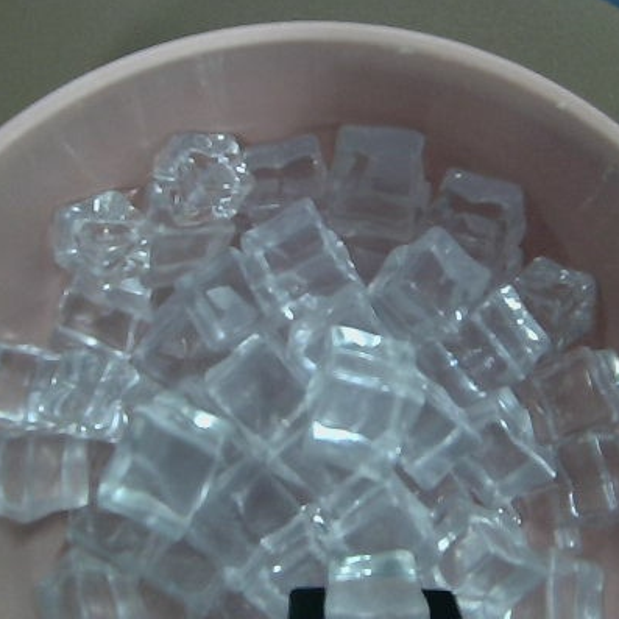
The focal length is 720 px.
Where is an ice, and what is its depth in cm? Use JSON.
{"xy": [33, 477], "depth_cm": 19.0}
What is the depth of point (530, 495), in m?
0.195
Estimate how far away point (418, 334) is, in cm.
18.4
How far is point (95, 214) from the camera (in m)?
0.185
